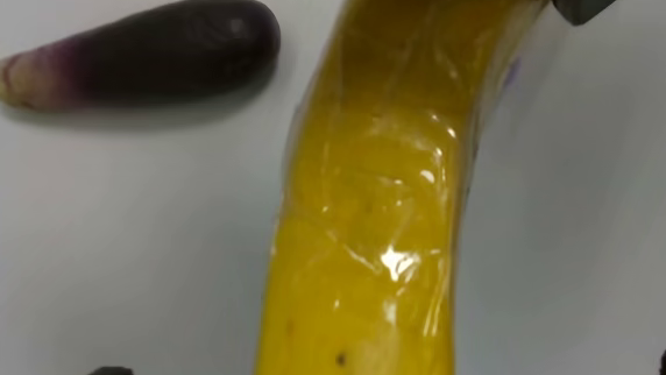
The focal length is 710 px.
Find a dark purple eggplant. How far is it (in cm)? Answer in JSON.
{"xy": [153, 51], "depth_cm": 30.9}
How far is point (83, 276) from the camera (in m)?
0.362
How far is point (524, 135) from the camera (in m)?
0.324
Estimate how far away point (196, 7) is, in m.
0.306
